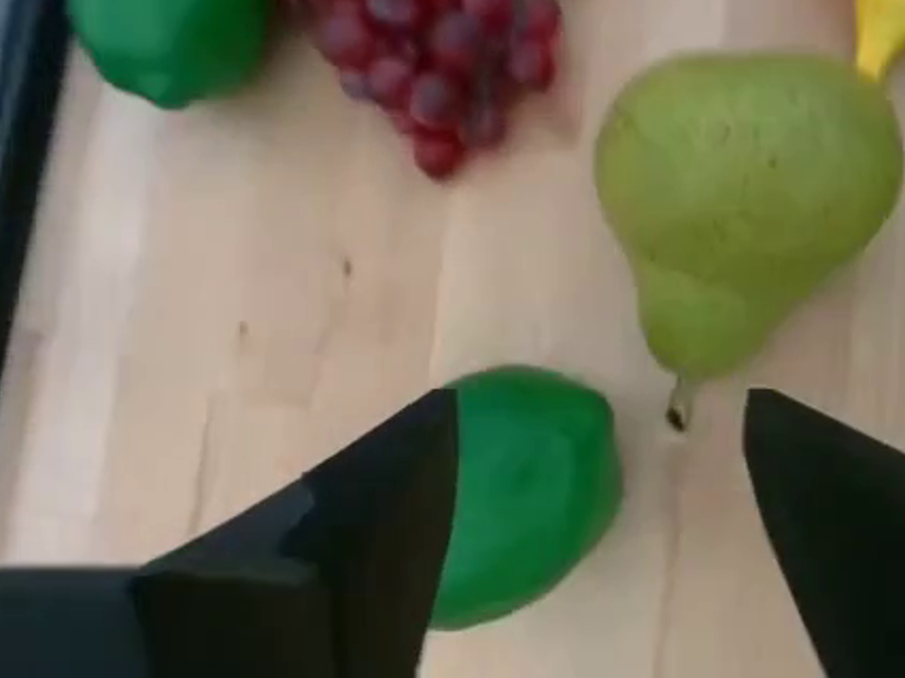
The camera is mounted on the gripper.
Input: To bring the pear toward the lime, should the gripper drag it rightward in the image?
Output: no
Input: Keeping the pear visible while masking the lime, from which side of the image should a card slide in: left or right?
Output: left
